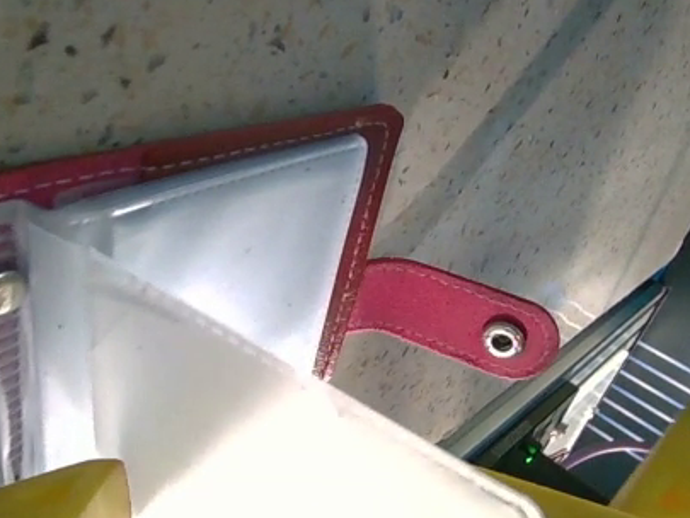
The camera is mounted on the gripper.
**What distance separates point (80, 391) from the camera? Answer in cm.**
9 cm.

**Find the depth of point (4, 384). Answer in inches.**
3 in.

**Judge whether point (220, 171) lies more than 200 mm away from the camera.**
Nope.

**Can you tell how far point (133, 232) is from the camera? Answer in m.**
0.09 m.

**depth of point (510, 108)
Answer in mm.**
179 mm.

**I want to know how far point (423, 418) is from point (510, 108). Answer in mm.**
135 mm.

